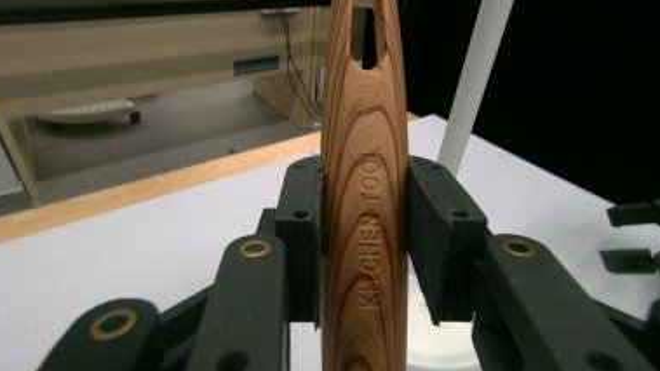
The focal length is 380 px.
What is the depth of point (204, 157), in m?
1.743
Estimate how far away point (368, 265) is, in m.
0.092
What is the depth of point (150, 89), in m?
1.457
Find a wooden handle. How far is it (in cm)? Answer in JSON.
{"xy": [363, 134], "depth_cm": 9.5}
